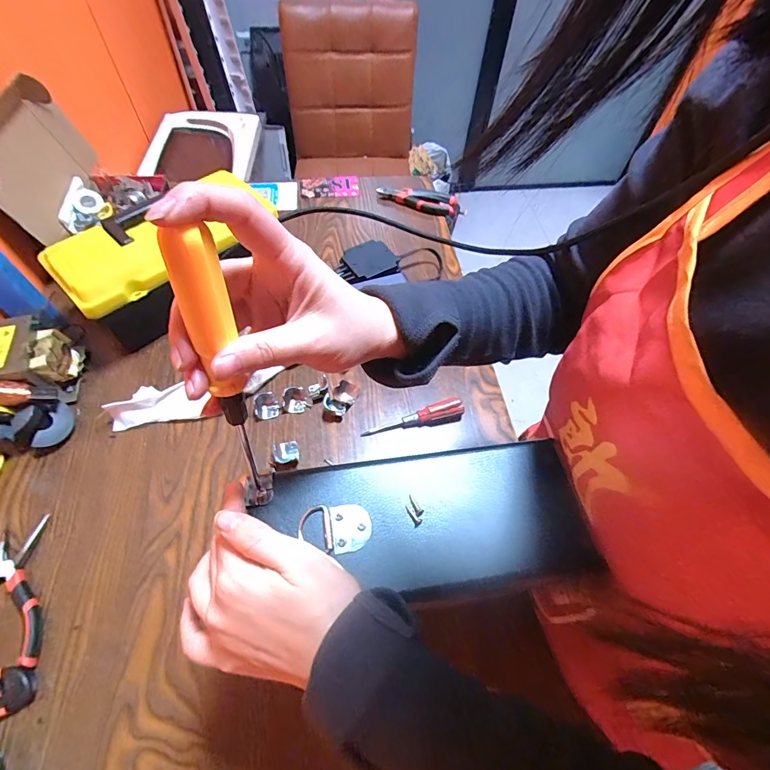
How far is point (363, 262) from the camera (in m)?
0.64
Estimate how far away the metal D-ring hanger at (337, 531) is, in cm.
25.7
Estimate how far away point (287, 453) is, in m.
0.49
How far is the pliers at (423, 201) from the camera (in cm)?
79.4
